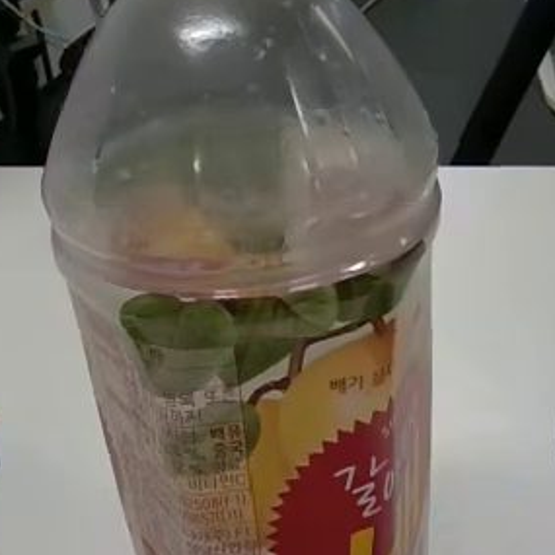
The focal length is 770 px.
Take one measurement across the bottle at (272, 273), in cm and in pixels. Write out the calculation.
Real size ≈ 5.8 cm
Edges: (70, 289), (429, 262)
Size in the image = √((429 − 70)² + (289 − 262)²) = 360 px
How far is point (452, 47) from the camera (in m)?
3.538
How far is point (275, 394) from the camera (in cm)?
11.8
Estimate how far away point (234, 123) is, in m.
0.106
